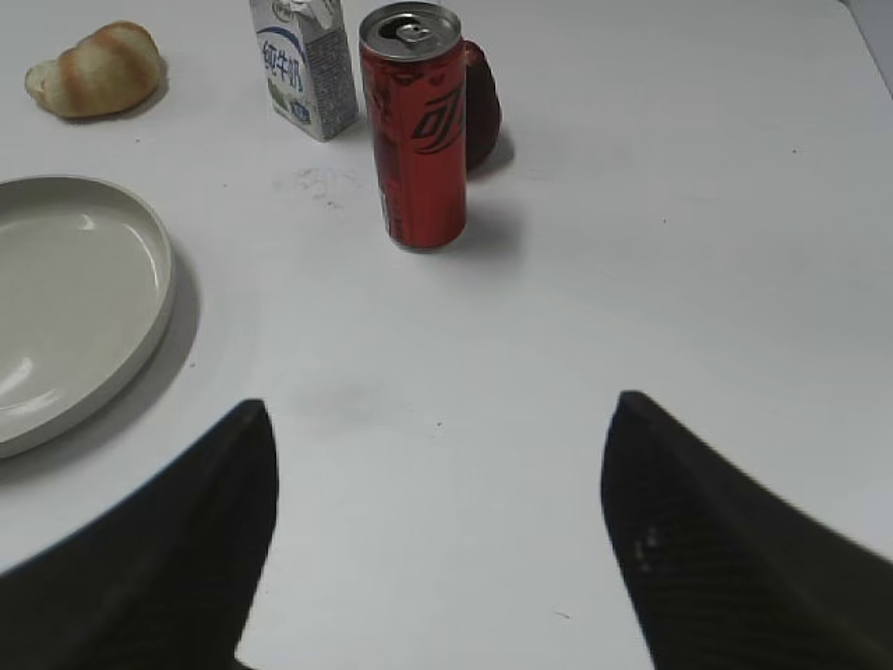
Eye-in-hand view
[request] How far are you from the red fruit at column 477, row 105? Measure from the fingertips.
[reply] Close to 0.37 m.
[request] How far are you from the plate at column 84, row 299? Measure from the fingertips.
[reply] Close to 0.37 m.
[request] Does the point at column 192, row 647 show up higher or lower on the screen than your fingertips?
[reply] In the image, the point at column 192, row 647 appears lower than the fingertips.
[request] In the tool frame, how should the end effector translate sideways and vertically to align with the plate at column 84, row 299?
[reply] Move 0.21 m to the left and 0.09 m down.
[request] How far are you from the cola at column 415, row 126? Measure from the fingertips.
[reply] Close to 0.27 m.
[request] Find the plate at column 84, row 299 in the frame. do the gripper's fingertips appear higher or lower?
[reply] The gripper's fingertips are lower in the frame.
